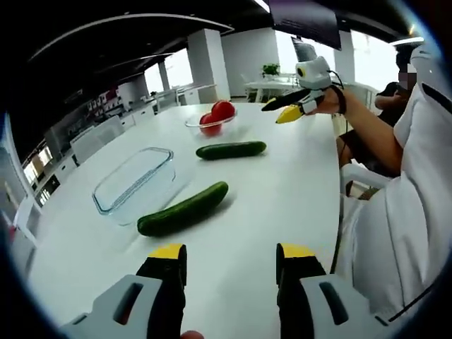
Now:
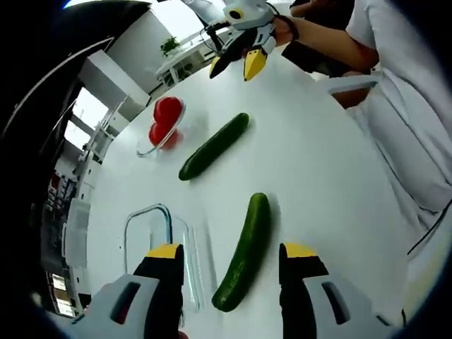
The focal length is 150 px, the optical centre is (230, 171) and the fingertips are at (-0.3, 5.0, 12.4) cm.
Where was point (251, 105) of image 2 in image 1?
[278, 143]
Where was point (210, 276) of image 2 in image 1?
[159, 208]
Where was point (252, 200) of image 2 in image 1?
[218, 183]
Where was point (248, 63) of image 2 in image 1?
[284, 112]
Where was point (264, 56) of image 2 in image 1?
[300, 113]
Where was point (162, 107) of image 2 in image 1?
[221, 106]
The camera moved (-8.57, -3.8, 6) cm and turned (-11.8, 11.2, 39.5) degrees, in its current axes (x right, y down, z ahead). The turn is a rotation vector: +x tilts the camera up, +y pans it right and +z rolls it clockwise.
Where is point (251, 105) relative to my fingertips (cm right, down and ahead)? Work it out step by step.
In image 1: (278, 143)
Lens distortion: small
Corrected for the turn = (278, 143) rotated by (11.8, -11.2, -39.5) degrees = (211, 97)
Shift in x = 211 - 251 = -40 px
Pixels from centre = 211 - 230 = -19 px
Depth = (focal length × move right - pixels from centre × move ahead) / shift = (150 × (-8.57) - (-19) × 6) / (-40) = (-1285.5 - (-114)) / (-40) = -1171.5 / (-40) = 29.3 cm
Right of the camera ≈ 4.3 cm
Down from the camera ≈ -13.9 cm
From the fingertips = (right, down, depth) - fingertips = (4.3, -13.9, 29.3) - (-0.3, 5.0, 12.4) = (4.6, -18.9, 16.9) cm
If I closed now, would that point be between the fingertips? no
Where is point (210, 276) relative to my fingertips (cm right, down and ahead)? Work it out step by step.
In image 1: (159, 208)
Lens distortion: large, but it has little effect on this depth
Corrected for the turn = (159, 208) rotated by (11.8, -11.2, -39.5) degrees = (160, 228)
Shift in x = 160 - 210 = -50 px
Pixels from centre = 160 - 230 = -70 px
Depth = (focal length × move right - pixels from centre × move ahead) / shift = (150 × (-8.57) - (-70) × 6) / (-50) = (-1285.5 - (-420)) / (-50) = -865.5 / (-50) = 17.3 cm
Right of the camera ≈ -2.9 cm
Down from the camera ≈ 14.9 cm
From the fingertips = (right, down, depth) - fingertips = (-2.9, 14.9, 17.3) - (-0.3, 5.0, 12.4) = (-2.6, 9.9, 4.9) cm
If I closed now, would that point be between the fingertips? no
